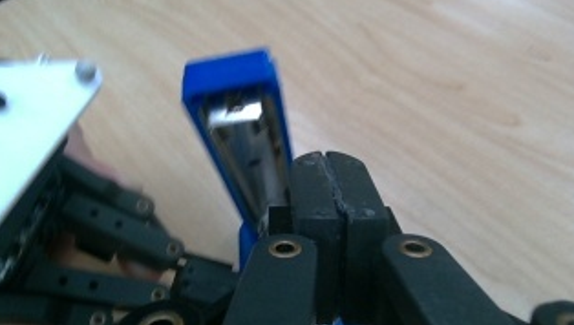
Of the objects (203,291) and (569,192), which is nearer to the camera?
(203,291)

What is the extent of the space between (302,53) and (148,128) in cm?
12.5

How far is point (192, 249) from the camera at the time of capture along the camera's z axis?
0.724 ft

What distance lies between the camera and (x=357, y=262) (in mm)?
78

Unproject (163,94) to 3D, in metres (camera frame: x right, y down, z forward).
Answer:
(-0.090, -0.050, 0.293)

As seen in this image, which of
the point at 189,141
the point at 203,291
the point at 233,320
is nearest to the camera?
the point at 233,320

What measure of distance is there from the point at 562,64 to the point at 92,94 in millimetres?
292

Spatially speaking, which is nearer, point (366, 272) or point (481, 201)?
point (366, 272)

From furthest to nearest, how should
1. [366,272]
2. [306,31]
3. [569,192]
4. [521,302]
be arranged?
[306,31] > [569,192] > [521,302] > [366,272]

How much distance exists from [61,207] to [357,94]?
191 millimetres

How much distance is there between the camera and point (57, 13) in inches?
14.57

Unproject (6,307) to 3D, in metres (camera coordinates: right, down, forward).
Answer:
(-0.091, 0.047, 0.130)

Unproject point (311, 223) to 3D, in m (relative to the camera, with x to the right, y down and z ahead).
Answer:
(0.005, 0.012, 0.078)

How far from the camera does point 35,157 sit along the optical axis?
10.0 cm

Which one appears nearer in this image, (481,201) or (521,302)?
(521,302)

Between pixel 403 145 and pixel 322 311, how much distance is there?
18.1 cm

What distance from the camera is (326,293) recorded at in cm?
8.0

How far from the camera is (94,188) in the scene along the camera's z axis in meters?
0.157

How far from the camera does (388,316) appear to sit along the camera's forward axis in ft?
0.236

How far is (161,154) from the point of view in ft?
0.859

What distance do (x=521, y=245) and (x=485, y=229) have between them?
1.9 centimetres

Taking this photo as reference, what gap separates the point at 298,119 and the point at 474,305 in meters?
0.215

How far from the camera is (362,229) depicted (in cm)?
7.6
